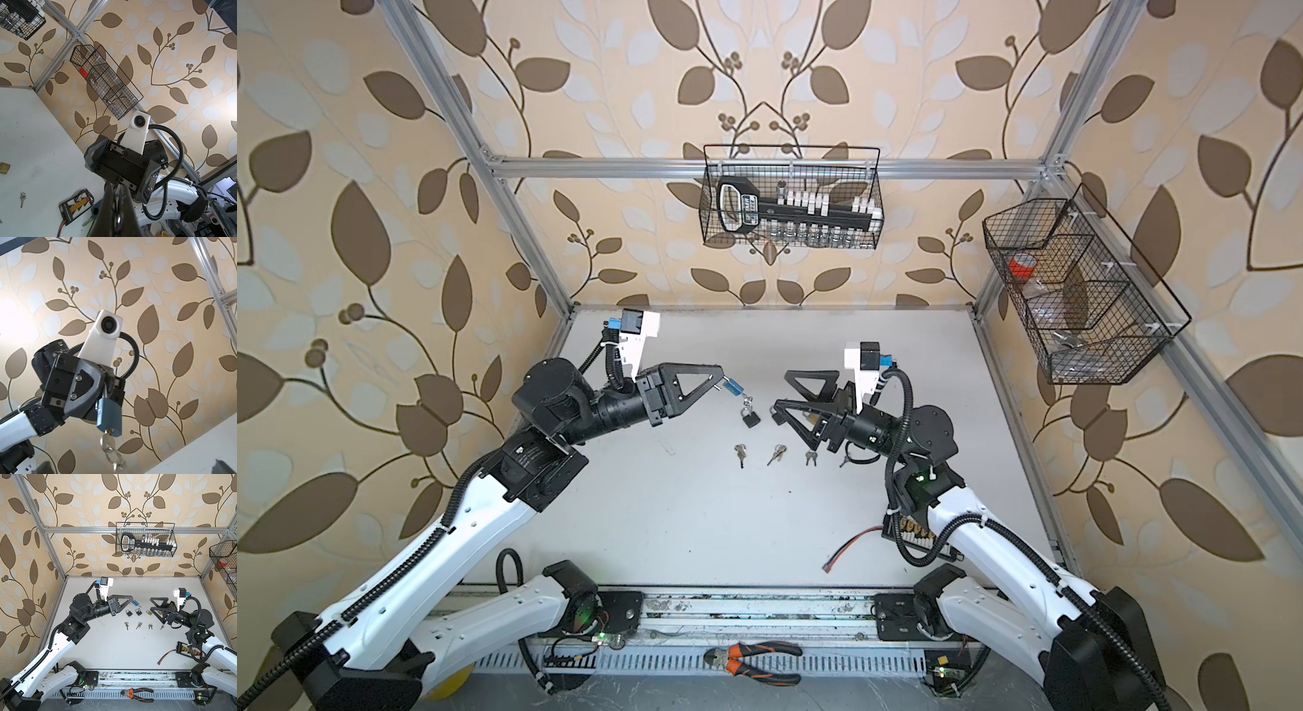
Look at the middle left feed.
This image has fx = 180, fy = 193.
The width of the blue padlock seen at (109, 416) is 2.2 centimetres.
The blue padlock seen at (109, 416) sits 15.2 centimetres from the camera.
